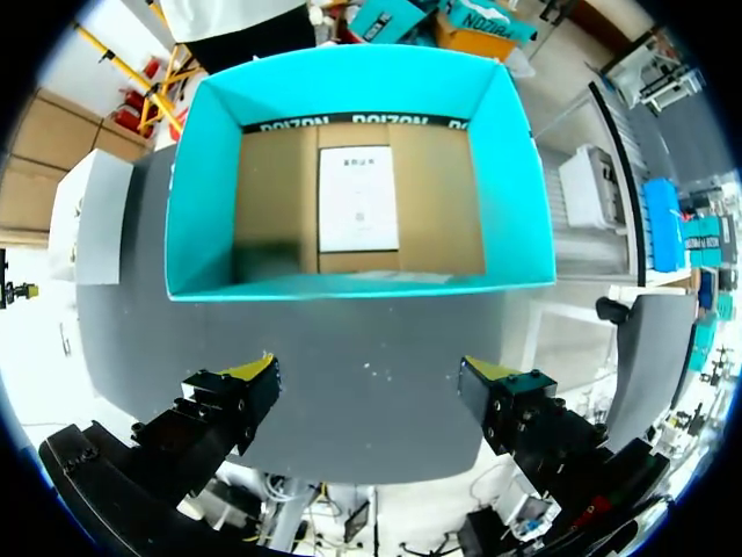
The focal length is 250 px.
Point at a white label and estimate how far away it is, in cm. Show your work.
Position in the image: (356, 174)
Edges: (319, 200), (394, 197)
Apparent span = sqrt((394 - 319)^2 + (200 - 197)^2) = 75 px
True span: about 11.1 cm
Depth = focal length * true span / apparent span = 250 * 11.1 / 75 = 37.0 cm
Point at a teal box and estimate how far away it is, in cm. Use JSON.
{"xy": [256, 93], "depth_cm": 24.6}
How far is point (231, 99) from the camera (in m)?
0.243
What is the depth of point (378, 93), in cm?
27.2
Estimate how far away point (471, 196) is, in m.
0.342
